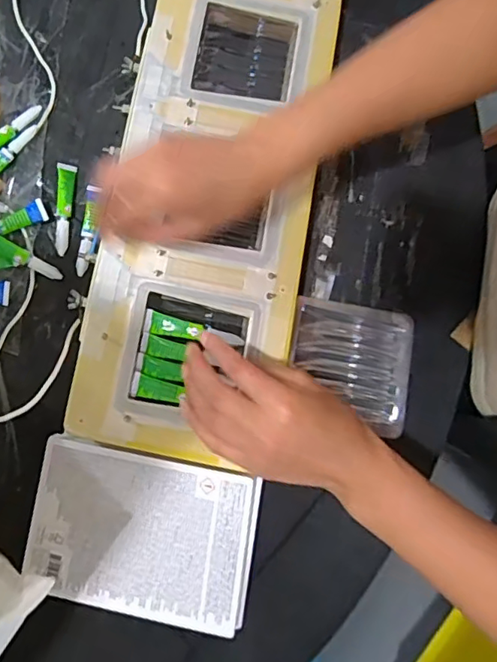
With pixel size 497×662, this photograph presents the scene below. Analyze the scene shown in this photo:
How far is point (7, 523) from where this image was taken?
17.85 inches

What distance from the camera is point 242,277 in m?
0.451

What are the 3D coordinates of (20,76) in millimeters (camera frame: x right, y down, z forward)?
(-218, -243, 443)

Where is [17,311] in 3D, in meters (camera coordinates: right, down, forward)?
(-0.210, -0.020, 0.456)

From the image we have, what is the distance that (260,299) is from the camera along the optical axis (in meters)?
0.454

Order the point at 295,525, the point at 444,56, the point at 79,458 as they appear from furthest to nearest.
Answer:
the point at 295,525, the point at 79,458, the point at 444,56

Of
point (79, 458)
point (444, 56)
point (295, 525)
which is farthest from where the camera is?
point (295, 525)

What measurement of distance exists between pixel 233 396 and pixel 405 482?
0.123m

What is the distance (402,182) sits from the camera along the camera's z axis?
1.707ft

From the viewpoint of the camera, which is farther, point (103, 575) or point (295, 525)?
point (295, 525)

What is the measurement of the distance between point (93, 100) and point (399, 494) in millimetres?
404

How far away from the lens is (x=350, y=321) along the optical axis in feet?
1.610

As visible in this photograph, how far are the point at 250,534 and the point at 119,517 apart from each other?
0.103 metres

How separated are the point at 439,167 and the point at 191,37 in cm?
26.3

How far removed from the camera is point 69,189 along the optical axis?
44.9cm

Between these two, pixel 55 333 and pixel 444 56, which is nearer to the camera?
pixel 444 56

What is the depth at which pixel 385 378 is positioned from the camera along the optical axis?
0.503 m

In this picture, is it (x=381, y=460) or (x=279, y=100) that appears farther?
(x=279, y=100)

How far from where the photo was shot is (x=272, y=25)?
0.457 metres

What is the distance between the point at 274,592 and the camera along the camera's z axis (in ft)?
1.643

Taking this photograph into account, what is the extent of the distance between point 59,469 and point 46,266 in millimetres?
168

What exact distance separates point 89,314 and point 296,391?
172 millimetres

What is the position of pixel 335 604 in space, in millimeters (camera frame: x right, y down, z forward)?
(60, 208, 503)
